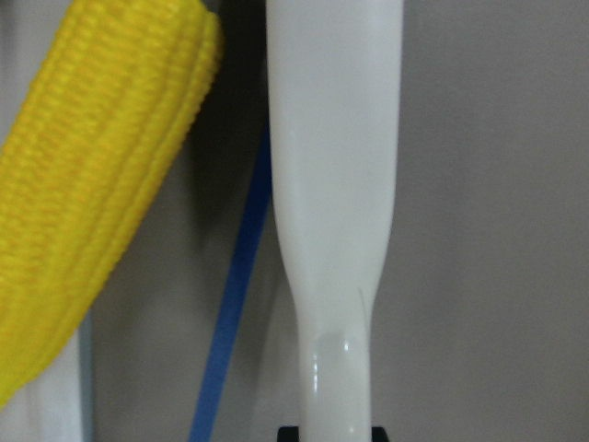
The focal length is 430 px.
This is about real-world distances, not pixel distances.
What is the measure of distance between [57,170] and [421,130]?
0.14 meters

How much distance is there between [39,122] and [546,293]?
230 mm

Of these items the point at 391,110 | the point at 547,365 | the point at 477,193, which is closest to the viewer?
the point at 391,110

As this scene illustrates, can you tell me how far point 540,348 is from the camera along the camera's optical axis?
21.8 cm

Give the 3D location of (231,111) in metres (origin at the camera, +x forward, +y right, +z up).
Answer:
(0.180, -0.027, 0.045)

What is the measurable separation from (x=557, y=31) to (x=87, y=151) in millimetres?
201

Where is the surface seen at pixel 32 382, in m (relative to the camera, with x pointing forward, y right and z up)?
(0.183, -0.113, -0.070)

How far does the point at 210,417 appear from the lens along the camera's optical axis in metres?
0.20

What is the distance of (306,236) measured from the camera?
4.72 inches

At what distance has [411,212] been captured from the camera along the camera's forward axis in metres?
0.20

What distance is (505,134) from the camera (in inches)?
7.72

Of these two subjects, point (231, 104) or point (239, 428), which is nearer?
point (231, 104)

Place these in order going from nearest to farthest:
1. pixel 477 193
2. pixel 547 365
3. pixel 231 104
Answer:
1. pixel 231 104
2. pixel 477 193
3. pixel 547 365

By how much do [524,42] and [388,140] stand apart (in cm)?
11.7

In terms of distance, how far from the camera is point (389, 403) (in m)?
0.21

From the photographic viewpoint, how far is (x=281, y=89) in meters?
0.12

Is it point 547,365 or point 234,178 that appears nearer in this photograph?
point 234,178

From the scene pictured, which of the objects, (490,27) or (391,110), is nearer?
(391,110)

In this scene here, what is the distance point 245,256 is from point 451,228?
9.7 cm

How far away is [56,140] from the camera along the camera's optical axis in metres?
0.13

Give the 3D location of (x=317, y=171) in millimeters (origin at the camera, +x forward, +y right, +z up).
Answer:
(118, 6, 13)

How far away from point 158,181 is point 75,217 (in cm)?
2.9

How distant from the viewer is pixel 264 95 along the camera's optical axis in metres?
0.18
